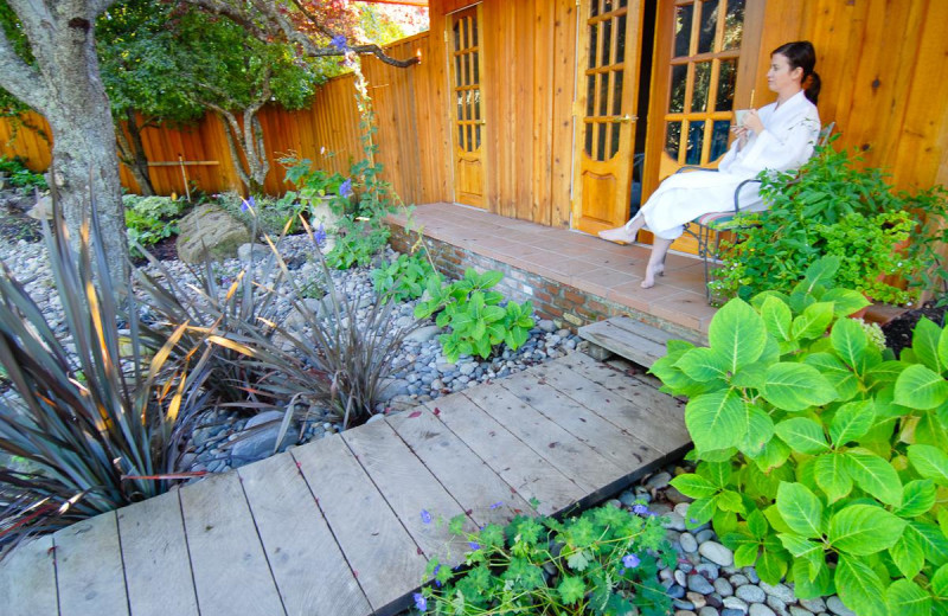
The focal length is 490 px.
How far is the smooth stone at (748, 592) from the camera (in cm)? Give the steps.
Endpoints: (735, 593), (765, 593)
True span ~ 7.9 cm
Span in pixels = 765 - 735 = 30 px
Distance from the camera = focal length * true span / span in pixels = 490 * 7.9 / 30 = 129.0 cm
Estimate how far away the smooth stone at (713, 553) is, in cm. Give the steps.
Endpoints: (699, 545), (733, 562)
True span ~ 10.9 cm
Span in pixels = sqrt((733 - 699)**2 + (562 - 545)**2) = 38 px
Distance from the camera = focal length * true span / span in pixels = 490 * 10.9 / 38 = 140.6 cm
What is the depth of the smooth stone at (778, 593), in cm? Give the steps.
Endpoints: (760, 582), (797, 600)
True span ~ 10.9 cm
Span in pixels = sqrt((797 - 760)**2 + (600 - 582)**2) = 41 px
Distance from the camera = focal length * true span / span in pixels = 490 * 10.9 / 41 = 130.3 cm
